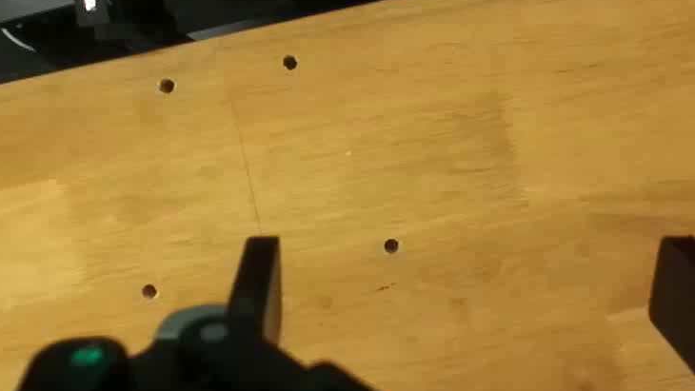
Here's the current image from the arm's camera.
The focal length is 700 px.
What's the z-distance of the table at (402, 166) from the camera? Around 44.1 centimeters.
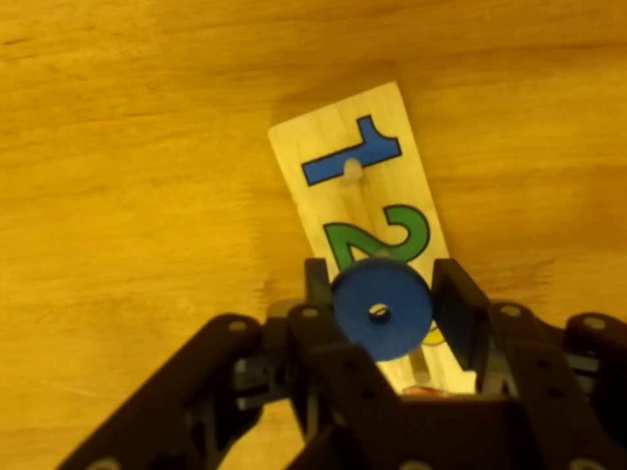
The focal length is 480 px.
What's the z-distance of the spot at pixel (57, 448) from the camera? Around 26.5 centimeters.
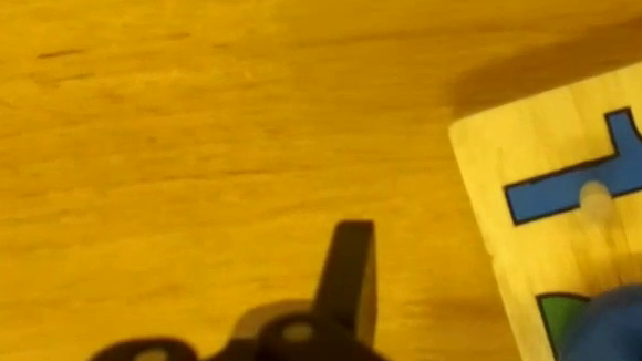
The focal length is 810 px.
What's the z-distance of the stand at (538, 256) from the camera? Around 18.6 centimeters.
